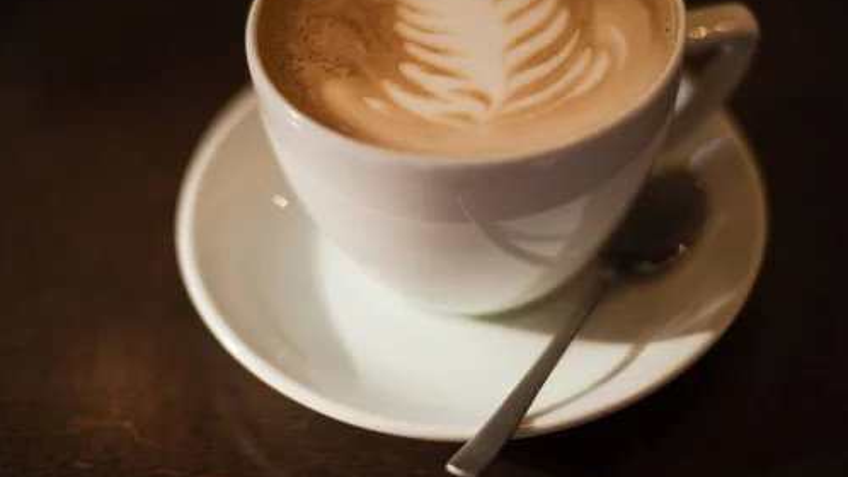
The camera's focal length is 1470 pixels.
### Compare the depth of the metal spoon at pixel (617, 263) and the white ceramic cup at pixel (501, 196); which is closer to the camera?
The white ceramic cup.

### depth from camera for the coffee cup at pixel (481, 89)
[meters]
0.343 m.

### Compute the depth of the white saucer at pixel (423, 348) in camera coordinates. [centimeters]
35.5 cm.

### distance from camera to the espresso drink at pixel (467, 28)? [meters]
0.361 m.

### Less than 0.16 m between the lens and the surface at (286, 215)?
No.

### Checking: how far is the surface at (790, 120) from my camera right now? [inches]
17.1 in.

